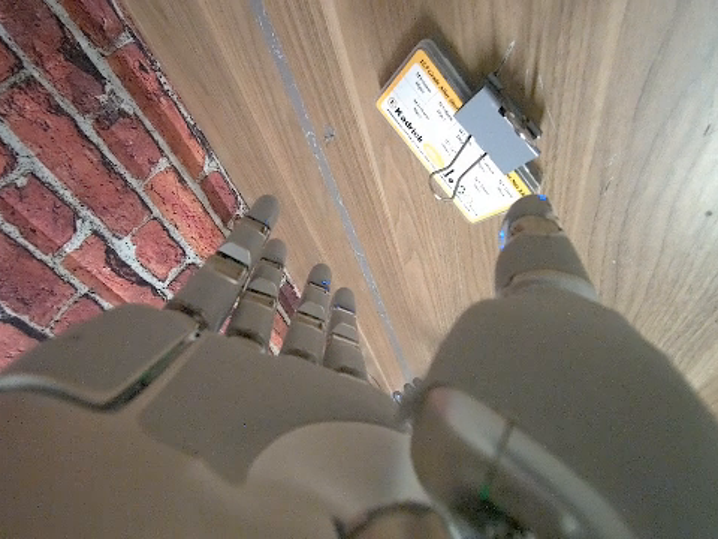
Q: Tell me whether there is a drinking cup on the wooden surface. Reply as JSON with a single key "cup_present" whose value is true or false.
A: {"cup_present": false}
Q: Quick one: the surface at (295, 154) nearer the lens than the package near (440, 128)?
A: No
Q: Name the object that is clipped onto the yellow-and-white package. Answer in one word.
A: clip
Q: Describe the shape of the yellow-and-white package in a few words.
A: Flat rectangle with rounded corners
Q: What's the z-distance of the clamp near (497, 123) from the camera? Reply in plain English.
A: Maybe 9 inches.
